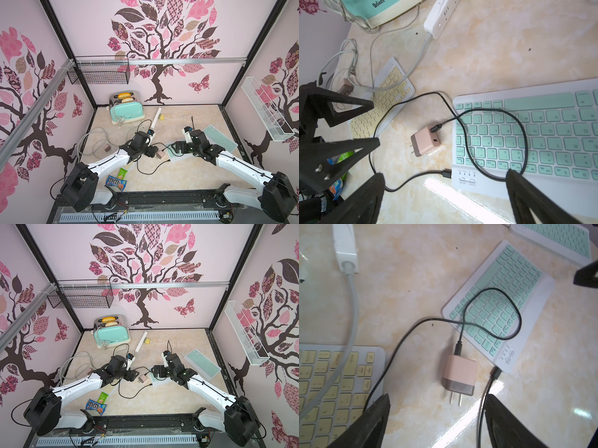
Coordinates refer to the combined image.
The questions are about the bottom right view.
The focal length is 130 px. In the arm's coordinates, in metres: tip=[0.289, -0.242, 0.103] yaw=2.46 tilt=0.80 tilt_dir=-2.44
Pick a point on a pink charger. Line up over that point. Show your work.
Pink charger: at (459, 374)
Spot straight below the gripper: (423, 389)
Offset right in the image ≈ 0.045 m
Offset up in the image ≈ 0.019 m
Image right, in the arm's axes = (cos(yaw), sin(yaw)) = (cos(2.46), sin(2.46)) = (-0.777, 0.630)
Image up, in the arm's axes = (-sin(yaw), cos(yaw)) = (-0.630, -0.777)
Move = offset right * image right + offset up * image up = 0.045 * (-0.777, 0.630) + 0.019 * (-0.630, -0.777) = (-0.047, 0.014) m
New position = tip + move = (0.289, -0.242) + (-0.047, 0.014) = (0.242, -0.228) m
Distance to move = sqrt((-0.047)^2 + 0.014^2) = 0.049 m
Lined up before moving (within 0.02 m)? 0.049 >= 0.02, so no
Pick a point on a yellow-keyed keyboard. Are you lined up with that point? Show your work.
Yellow-keyed keyboard: at (318, 382)
Spot straight below the gripper: (423, 389)
Offset right in the image ≈ -0.133 m
Offset up in the image ≈ 0.010 m
Image right, in the arm's axes = (cos(yaw), sin(yaw)) = (cos(2.46), sin(2.46)) = (-0.777, 0.630)
Image up, in the arm's axes = (-sin(yaw), cos(yaw)) = (-0.630, -0.777)
Move = offset right * image right + offset up * image up = -0.133 * (-0.777, 0.630) + 0.010 * (-0.630, -0.777) = (0.097, -0.092) m
New position = tip + move = (0.289, -0.242) + (0.097, -0.092) = (0.386, -0.334) m
Distance to move = sqrt(0.097^2 + (-0.092)^2) = 0.134 m
Lined up (within 0.02 m)? 0.134 >= 0.02, so no
